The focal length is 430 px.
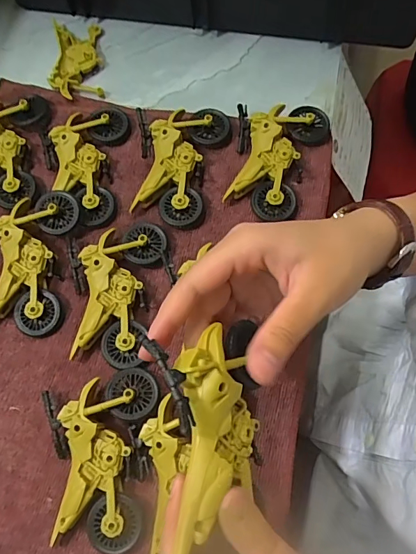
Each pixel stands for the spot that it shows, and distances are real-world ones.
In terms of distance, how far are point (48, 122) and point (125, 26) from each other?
14.1 centimetres

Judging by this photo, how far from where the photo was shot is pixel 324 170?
0.38 metres

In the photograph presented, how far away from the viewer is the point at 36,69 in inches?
17.23

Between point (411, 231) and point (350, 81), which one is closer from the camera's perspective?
point (411, 231)

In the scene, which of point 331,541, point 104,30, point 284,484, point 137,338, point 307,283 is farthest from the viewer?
point 104,30

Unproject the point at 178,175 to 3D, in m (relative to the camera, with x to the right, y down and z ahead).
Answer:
(-0.024, -0.085, 0.368)

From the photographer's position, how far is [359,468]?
315mm

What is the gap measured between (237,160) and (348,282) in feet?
0.67

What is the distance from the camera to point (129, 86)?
431 mm

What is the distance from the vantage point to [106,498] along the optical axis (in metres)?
0.28

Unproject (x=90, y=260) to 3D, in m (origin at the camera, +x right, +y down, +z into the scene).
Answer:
(-0.091, -0.012, 0.338)

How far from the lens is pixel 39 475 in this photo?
29.4cm

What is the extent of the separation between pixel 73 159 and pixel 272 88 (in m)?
0.20

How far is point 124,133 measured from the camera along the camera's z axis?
39.6 centimetres

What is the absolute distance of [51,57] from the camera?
17.28 inches

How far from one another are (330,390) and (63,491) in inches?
9.32

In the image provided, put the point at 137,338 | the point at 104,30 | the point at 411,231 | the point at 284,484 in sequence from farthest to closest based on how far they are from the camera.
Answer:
the point at 104,30 > the point at 137,338 > the point at 284,484 > the point at 411,231

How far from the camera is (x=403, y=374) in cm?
31.0

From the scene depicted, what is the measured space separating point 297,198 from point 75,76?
247 millimetres

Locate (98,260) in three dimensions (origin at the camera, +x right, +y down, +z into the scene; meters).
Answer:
(-0.084, -0.012, 0.333)

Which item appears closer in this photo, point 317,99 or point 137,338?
point 137,338

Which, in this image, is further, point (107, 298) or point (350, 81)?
point (350, 81)

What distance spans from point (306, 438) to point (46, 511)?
22.8 centimetres
